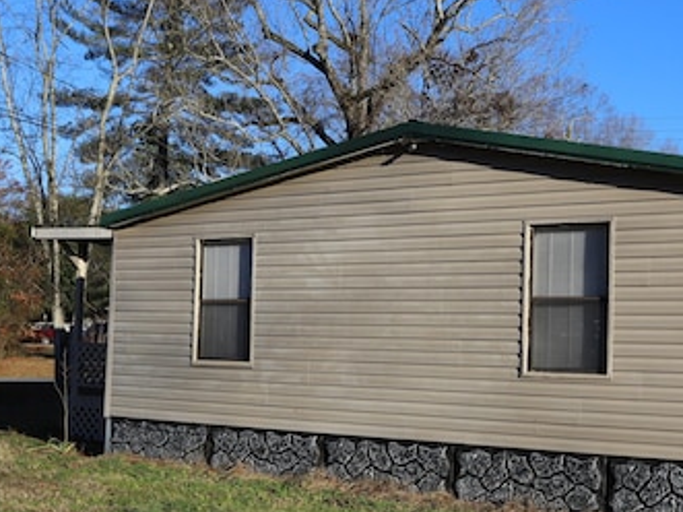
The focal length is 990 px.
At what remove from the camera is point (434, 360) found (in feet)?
29.9

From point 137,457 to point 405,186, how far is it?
178 inches

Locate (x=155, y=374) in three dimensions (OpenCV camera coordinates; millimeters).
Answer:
(-2062, 1332, 11219)

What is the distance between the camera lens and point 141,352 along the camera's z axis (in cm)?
1137

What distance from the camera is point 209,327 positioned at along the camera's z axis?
35.7 ft

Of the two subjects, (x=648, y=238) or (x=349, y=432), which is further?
(x=349, y=432)

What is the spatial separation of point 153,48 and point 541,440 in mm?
20079

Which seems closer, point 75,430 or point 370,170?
point 370,170

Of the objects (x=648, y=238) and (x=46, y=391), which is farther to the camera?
(x=46, y=391)

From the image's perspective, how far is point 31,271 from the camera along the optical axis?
93.4ft

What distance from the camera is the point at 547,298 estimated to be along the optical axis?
8.57 m

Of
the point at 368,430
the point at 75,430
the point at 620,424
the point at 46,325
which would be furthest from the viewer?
the point at 46,325

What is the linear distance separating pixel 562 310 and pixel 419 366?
59.3 inches

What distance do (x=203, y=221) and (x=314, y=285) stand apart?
1.71 m

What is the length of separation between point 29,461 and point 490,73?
631 inches

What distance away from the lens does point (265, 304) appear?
10352mm

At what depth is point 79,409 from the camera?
44.0 ft

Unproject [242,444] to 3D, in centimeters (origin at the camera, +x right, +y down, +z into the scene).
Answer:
(-104, 199, 1045)

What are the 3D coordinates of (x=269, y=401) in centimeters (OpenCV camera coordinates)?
(-74, 150, 1022)

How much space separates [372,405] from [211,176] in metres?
15.6

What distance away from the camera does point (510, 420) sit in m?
8.58

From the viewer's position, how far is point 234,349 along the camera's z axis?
10654mm

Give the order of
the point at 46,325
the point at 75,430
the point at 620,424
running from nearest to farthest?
1. the point at 620,424
2. the point at 75,430
3. the point at 46,325
